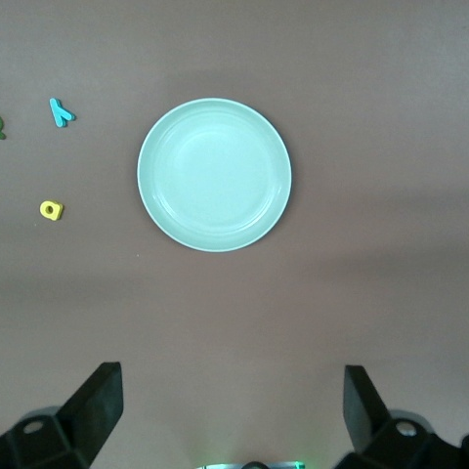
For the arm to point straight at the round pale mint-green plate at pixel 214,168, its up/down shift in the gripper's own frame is 10.9 centimeters up.
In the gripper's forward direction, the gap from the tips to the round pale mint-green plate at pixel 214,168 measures 35.8 centimeters.
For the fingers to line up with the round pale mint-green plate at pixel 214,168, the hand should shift 4.9 centimeters to the left.
